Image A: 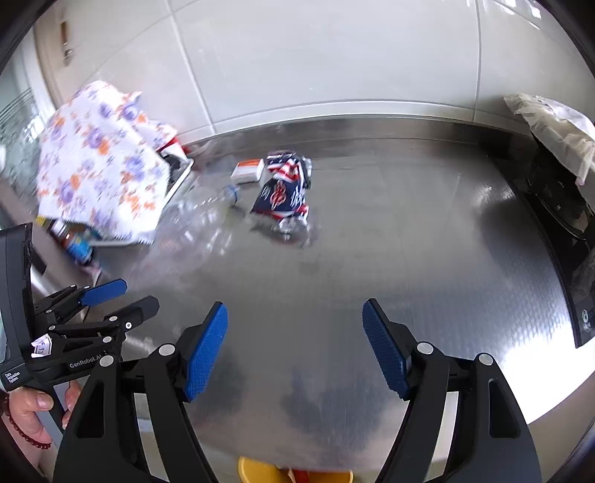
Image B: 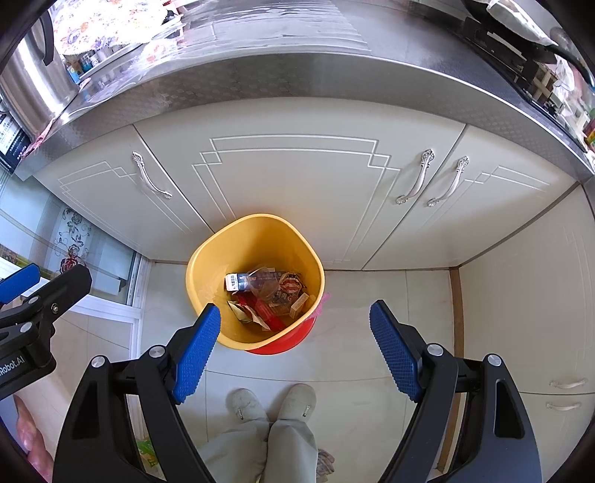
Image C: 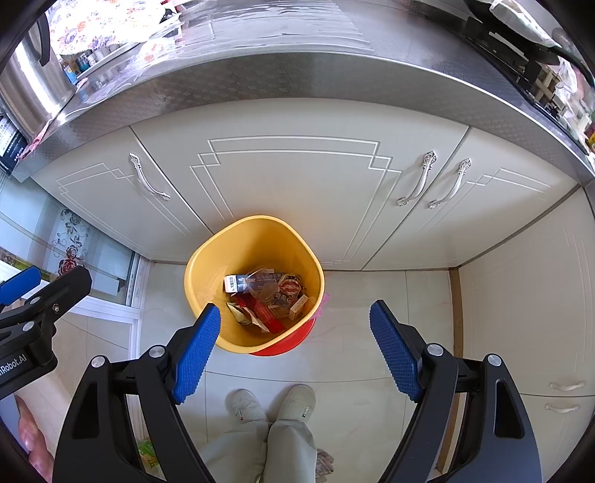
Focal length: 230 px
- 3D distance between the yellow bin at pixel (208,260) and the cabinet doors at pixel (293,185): 8.4 inches
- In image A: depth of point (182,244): 12.3 inches
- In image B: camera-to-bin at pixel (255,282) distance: 20.3 inches
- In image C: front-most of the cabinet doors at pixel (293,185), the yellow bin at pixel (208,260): the cabinet doors
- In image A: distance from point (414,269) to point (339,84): 13.8 inches
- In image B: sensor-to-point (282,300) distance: 20.5 inches
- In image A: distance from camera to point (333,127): 16.1 inches
